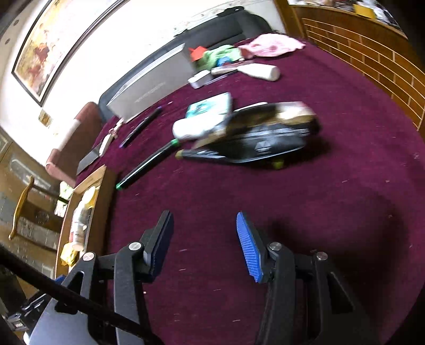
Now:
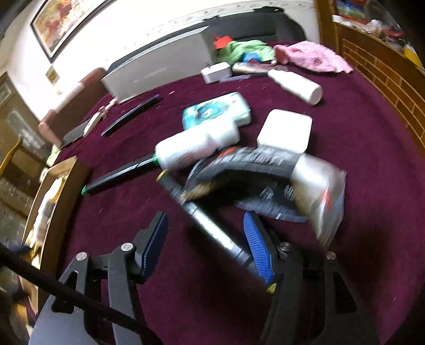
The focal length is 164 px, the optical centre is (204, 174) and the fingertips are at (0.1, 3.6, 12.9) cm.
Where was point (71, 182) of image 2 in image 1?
[104, 186]
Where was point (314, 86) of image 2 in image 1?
[271, 67]
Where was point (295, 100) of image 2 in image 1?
[262, 82]
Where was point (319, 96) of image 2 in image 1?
[276, 73]
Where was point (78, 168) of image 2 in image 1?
[108, 174]
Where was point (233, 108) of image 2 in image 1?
[220, 99]
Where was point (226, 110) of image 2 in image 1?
[215, 102]
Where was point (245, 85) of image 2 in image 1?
[224, 82]
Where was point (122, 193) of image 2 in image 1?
[153, 175]
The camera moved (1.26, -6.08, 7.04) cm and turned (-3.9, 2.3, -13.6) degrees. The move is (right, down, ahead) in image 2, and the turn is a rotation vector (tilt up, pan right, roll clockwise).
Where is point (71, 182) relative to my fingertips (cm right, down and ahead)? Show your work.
Match in image 1: (104, 186)
Lens distortion: too large to triangulate
Depth by eye ≈ 20.6 cm
Right of the camera ≈ -22.1 cm
Down from the camera ≈ 1.3 cm
Offset = (right, down, depth) - fingertips = (-22.1, 1.3, 20.6) - (0.1, 3.6, 12.9) = (-22.2, -2.3, 7.7) cm
Would closing now pinch that exact spot? no
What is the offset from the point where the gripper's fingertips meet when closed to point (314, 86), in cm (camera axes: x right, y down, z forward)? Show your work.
Match in image 1: (271, 67)
Lens distortion: too large to triangulate
Depth by eye ≈ 14.6 cm
Right of the camera ≈ 13.6 cm
Down from the camera ≈ -10.9 cm
Offset = (right, down, depth) - fingertips = (13.6, -10.9, 14.6) - (0.1, 3.6, 12.9) = (13.5, -14.5, 1.7) cm
Would closing now pinch that exact spot? no
